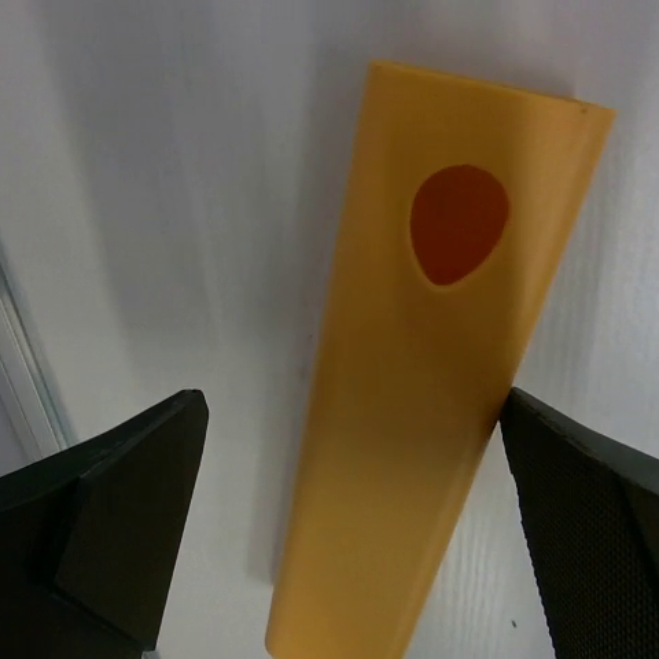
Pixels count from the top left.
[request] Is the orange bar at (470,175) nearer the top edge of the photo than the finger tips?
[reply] yes
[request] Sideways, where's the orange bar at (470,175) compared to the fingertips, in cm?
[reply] 2.4 cm to the right
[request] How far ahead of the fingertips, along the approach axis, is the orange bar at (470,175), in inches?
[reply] about 0.4 in
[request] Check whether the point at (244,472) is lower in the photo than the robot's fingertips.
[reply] yes
